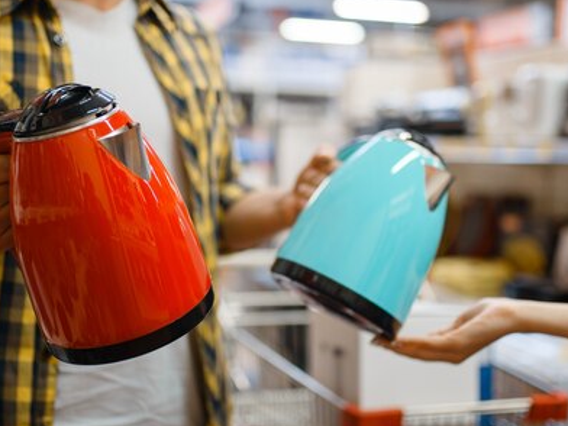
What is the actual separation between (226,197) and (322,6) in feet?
38.7

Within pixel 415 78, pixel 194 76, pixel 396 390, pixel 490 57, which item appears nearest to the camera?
pixel 194 76

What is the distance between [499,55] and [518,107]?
1.17 m

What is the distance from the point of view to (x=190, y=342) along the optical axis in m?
1.12

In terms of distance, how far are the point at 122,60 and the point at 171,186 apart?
0.38 meters

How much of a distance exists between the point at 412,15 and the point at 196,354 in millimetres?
8981

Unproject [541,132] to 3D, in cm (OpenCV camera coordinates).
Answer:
(79, -25, 238)

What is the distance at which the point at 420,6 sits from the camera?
31.1 ft

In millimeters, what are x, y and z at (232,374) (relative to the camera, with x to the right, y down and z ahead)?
(-127, 398, 1889)

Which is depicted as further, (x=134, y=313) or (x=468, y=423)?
(x=468, y=423)

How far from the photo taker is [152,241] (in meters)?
0.76

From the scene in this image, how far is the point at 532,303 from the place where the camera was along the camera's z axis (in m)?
0.96

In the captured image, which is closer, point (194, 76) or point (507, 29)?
point (194, 76)

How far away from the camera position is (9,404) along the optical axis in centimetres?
98

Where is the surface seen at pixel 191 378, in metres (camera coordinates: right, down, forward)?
(-0.14, 0.24, 1.12)

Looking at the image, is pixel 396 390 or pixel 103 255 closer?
pixel 103 255

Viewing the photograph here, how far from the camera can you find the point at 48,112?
71 cm

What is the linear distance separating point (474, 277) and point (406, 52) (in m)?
4.54

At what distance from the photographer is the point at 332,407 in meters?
1.49

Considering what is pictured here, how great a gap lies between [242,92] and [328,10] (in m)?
6.17

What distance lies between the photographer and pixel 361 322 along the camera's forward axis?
0.97 meters

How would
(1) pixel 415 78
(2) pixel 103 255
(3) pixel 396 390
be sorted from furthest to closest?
(1) pixel 415 78 > (3) pixel 396 390 > (2) pixel 103 255

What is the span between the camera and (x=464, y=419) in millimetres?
1500
